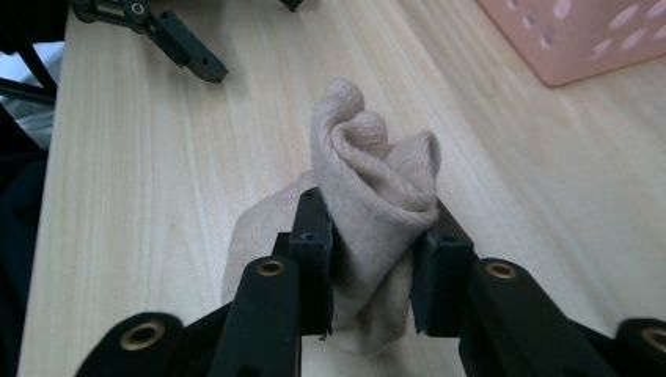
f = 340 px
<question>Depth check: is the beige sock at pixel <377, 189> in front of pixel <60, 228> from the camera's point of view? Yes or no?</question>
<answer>Yes</answer>
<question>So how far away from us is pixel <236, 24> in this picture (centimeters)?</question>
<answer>Approximately 22.5 cm.</answer>
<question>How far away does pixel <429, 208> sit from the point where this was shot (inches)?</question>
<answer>About 3.2 in from the camera.</answer>
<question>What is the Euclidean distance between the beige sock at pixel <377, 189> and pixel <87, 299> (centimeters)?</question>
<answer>Around 14.7 cm, point to point.</answer>
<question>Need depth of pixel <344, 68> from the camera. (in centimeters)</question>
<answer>Approximately 19.2 cm.</answer>
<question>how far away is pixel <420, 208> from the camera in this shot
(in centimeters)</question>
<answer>Maybe 8.1 cm.</answer>
